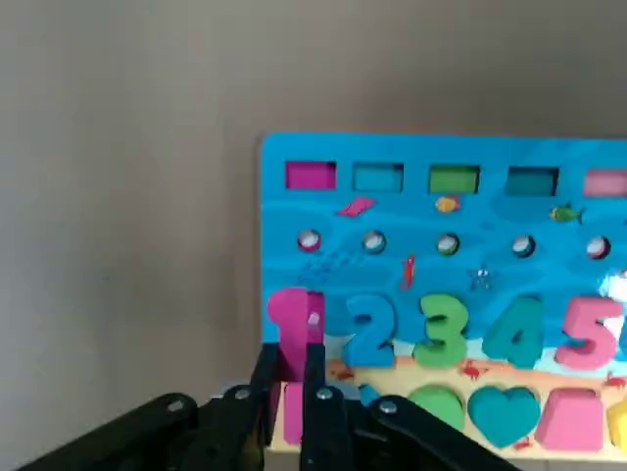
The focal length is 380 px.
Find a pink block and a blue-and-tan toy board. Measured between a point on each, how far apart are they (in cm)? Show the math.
Pink block: pixel (571, 421), depth ≈ 19.2 cm
Blue-and-tan toy board: pixel (458, 262), depth ≈ 18.0 cm
Difference across the image ≈ 10.3 cm
Depth difference = 19.2 − 18.0 = 1.2 cm
Straight-line distance = √(difference across the image² + depth difference²) = √(10.3² + 1.2²) = 10.4 cm
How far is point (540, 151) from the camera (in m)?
0.169
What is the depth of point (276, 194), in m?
0.176
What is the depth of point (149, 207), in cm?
19.5
